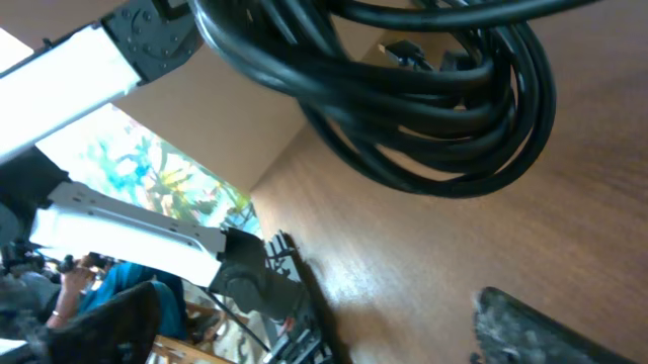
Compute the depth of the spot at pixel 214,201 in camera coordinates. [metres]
about 2.640 m
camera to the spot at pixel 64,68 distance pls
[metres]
about 0.274 m
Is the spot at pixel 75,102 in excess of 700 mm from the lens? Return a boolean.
false
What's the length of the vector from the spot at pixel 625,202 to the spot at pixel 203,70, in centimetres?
about 85.0 cm
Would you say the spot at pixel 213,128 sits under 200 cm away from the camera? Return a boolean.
true
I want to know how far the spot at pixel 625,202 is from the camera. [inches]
about 11.3 in
